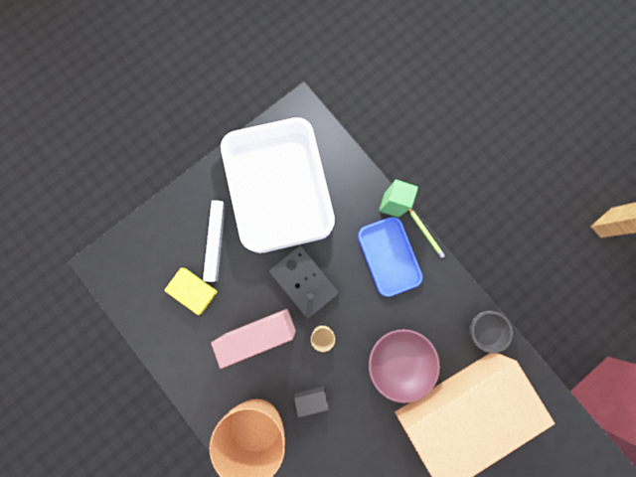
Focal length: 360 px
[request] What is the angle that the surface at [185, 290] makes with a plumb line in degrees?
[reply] 90 degrees.
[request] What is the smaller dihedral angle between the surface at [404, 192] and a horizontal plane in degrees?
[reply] 0 degrees.
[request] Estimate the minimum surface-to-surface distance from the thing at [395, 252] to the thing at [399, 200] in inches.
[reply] 0.3 inches.
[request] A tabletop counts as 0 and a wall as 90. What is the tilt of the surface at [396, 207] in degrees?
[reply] 89 degrees.
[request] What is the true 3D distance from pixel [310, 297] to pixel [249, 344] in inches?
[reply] 5.3 inches.
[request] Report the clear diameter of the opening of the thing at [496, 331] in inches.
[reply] 2.9 inches.
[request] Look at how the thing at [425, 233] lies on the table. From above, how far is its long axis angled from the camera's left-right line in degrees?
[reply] 56 degrees.
